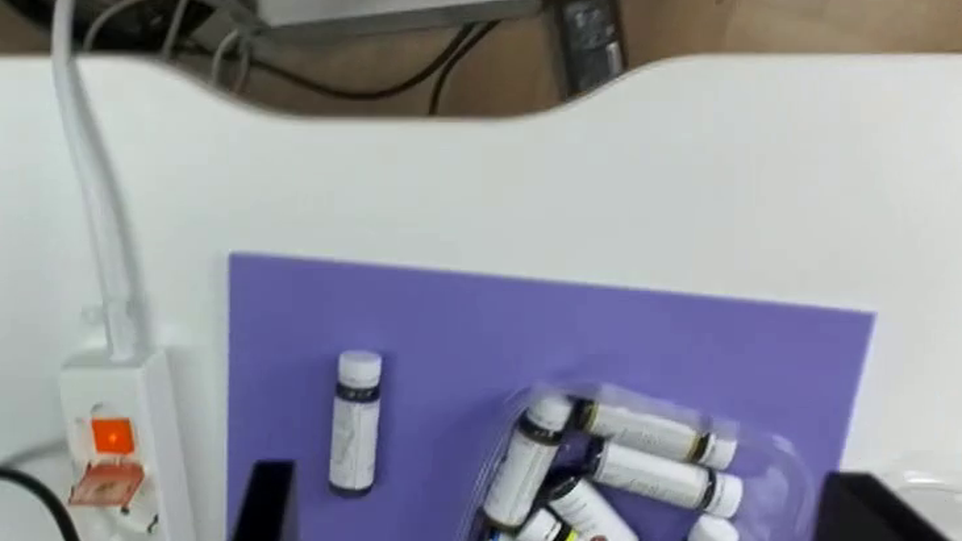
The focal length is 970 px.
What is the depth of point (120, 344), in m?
0.509
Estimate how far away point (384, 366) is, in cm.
51.6
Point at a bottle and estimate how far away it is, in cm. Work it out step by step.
Location: (361, 363)
Opposite edges: (349, 496), (360, 351)
Apparent size = √((360 − 349)² + (496 − 351)²) = 145 px
Real size ≈ 8.1 cm
Depth = focal length × real size / apparent size = 970 × 8.1 / 145 = 54.2 cm
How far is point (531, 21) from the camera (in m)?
1.112
